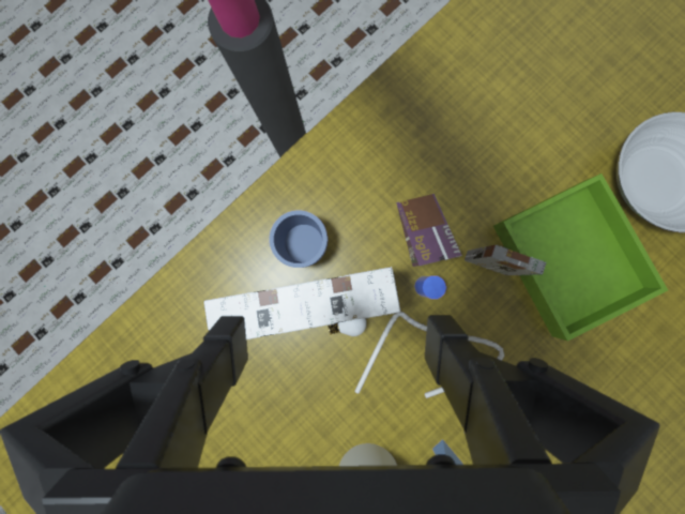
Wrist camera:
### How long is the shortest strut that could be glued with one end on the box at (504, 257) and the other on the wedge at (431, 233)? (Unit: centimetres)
2 centimetres

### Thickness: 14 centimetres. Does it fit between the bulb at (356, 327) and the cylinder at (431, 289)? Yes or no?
no

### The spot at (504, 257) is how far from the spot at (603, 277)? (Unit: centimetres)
18 centimetres

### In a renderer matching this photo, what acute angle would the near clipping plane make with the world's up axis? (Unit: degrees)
86°

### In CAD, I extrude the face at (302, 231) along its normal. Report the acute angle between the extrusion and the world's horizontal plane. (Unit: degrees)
89°

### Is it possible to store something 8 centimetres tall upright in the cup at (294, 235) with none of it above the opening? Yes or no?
no

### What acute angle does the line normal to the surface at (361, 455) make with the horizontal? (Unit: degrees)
2°

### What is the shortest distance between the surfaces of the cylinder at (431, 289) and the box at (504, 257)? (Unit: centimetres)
5 centimetres

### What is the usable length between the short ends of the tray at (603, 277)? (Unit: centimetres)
15 centimetres

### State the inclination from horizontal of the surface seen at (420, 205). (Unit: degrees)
22°

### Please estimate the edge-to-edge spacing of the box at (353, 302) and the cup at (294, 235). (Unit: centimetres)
2 centimetres

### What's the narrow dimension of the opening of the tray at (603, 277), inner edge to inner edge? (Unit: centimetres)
13 centimetres

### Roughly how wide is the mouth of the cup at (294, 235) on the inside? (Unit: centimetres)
6 centimetres

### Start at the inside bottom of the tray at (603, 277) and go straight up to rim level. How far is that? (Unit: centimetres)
2 centimetres

